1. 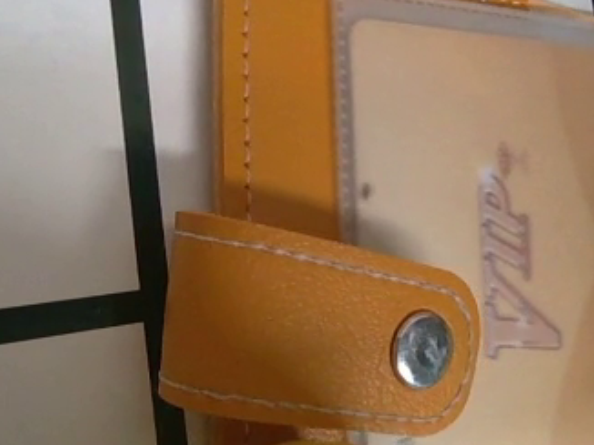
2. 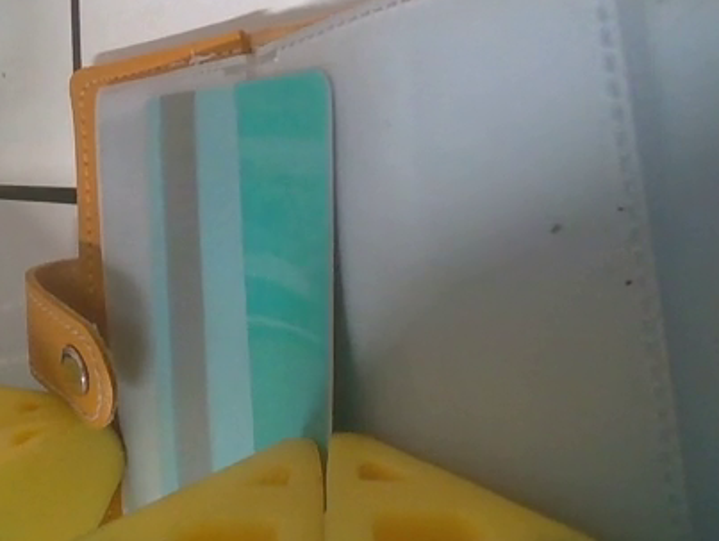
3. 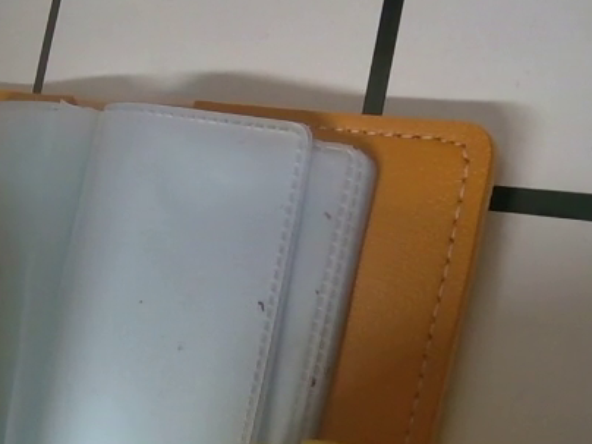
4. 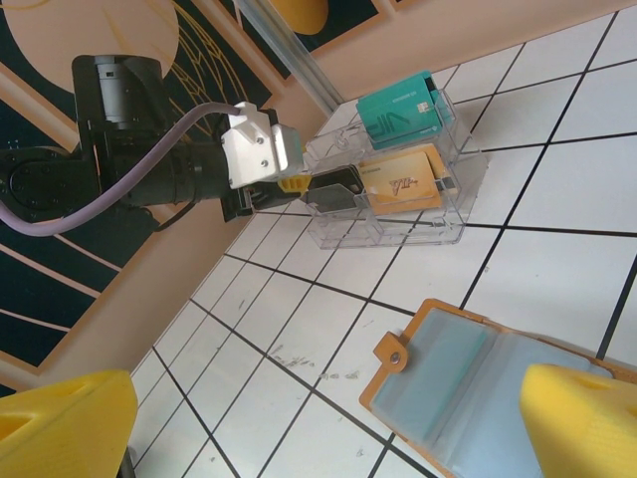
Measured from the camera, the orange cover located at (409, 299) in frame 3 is 8.7 cm away.
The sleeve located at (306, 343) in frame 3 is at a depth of 9.0 cm.
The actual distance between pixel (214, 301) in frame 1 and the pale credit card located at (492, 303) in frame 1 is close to 5.1 cm.
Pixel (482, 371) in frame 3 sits 8.7 cm from the camera.
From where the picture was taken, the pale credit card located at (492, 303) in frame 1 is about 10.9 cm away.
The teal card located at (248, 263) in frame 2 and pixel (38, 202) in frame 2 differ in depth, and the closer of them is the teal card located at (248, 263) in frame 2.
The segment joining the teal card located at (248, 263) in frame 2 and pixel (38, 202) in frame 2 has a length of 10.0 cm.
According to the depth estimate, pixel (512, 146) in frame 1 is 11.4 cm from the camera.
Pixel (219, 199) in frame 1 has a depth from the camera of 9.2 cm.
